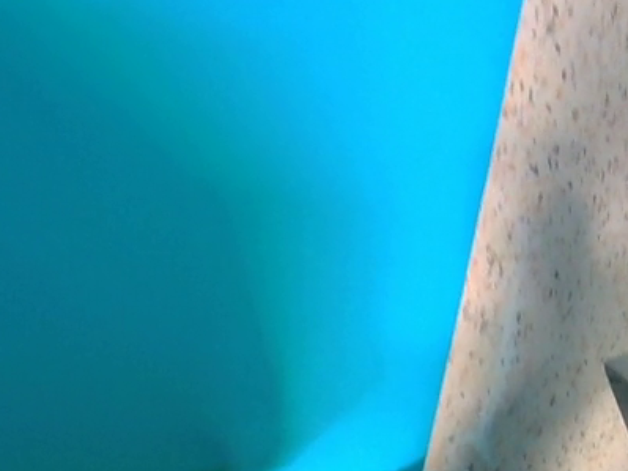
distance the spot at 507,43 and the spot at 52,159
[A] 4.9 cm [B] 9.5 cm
B
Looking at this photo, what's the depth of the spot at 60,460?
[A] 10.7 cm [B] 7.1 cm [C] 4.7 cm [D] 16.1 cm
B
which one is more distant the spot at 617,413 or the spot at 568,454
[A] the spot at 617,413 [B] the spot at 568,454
A
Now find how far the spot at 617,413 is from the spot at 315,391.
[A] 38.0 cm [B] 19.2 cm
B
